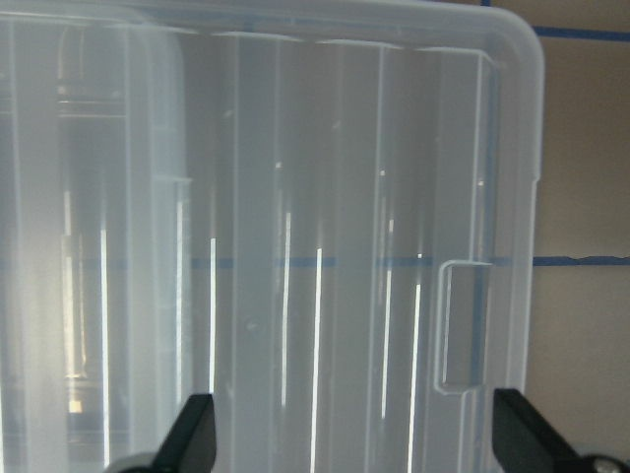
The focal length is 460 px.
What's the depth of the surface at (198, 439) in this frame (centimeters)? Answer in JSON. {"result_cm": 12.7}
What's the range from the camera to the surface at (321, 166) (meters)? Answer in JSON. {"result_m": 0.455}
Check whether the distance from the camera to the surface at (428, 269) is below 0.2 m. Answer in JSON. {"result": false}
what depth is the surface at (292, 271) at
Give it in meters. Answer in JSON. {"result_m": 0.462}
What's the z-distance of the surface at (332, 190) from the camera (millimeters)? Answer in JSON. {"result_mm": 459}
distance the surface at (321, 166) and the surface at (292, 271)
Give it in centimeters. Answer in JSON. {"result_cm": 10.9}
